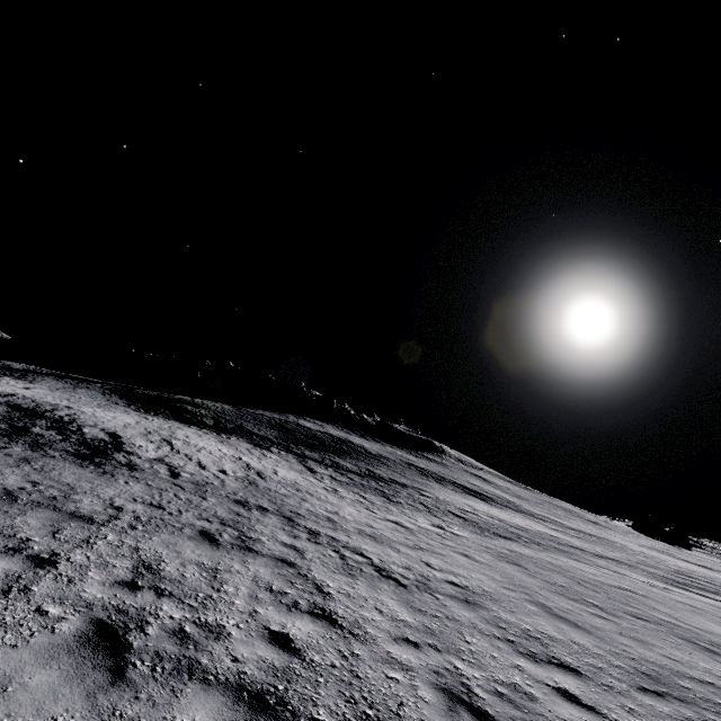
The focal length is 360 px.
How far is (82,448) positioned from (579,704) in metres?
16.8

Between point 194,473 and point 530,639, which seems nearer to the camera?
point 530,639

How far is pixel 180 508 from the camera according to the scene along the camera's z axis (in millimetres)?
9484

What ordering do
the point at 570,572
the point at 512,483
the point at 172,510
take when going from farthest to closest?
the point at 512,483 → the point at 570,572 → the point at 172,510

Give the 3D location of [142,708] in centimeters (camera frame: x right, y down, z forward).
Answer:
(-188, 300, 311)

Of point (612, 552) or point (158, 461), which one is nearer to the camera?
point (158, 461)

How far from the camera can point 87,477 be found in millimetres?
10352

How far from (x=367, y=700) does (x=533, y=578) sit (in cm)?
1032

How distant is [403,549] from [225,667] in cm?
837

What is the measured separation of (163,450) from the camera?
1833 cm

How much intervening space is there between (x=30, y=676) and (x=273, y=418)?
45713 millimetres

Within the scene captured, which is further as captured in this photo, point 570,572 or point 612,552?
point 612,552

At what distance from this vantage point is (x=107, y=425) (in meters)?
20.2

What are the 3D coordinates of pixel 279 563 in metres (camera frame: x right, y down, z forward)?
(-1.64, 4.13, 7.32)

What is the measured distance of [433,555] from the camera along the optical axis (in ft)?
37.4

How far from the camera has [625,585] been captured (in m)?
15.2

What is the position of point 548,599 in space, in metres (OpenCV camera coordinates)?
(5.06, 6.46, 9.73)

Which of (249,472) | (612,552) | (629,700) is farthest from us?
(612,552)

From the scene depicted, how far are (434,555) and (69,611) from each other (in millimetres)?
9836

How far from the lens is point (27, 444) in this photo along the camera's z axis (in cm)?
1278

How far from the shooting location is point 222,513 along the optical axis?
33.1 feet

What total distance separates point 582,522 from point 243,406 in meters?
52.4

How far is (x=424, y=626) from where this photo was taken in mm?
6098
